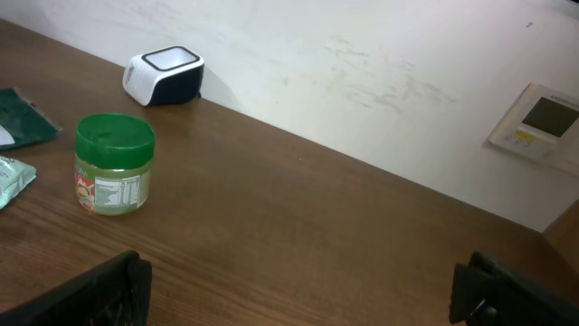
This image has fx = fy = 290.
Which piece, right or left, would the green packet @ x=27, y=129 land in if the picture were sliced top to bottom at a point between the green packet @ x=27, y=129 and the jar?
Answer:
left
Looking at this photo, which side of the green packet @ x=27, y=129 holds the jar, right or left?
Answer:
right
